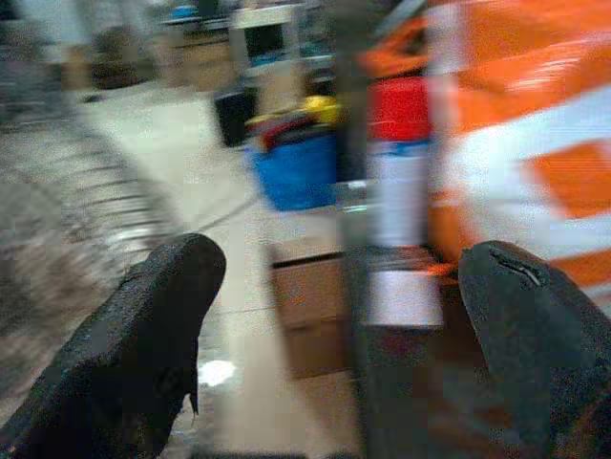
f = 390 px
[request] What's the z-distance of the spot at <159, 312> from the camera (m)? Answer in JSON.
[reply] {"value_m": 0.069}
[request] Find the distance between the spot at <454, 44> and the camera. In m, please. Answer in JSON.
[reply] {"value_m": 0.268}
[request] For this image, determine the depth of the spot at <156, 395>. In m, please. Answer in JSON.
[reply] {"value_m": 0.066}
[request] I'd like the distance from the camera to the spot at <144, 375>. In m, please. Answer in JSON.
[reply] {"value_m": 0.064}
